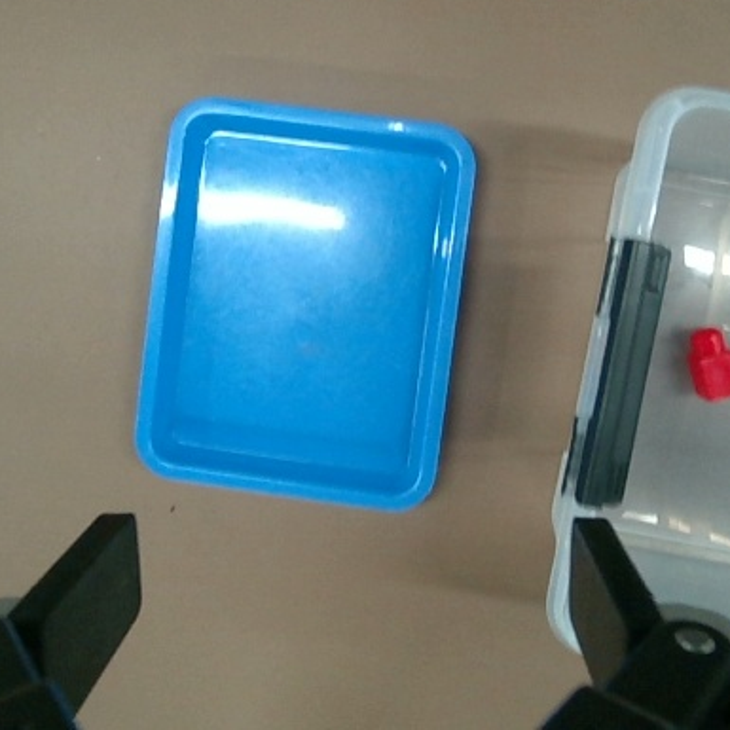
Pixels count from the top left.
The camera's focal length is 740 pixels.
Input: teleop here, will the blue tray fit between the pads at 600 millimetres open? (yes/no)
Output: yes
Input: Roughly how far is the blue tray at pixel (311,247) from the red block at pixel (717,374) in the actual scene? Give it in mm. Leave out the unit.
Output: 362
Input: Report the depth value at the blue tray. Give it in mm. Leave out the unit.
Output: 656
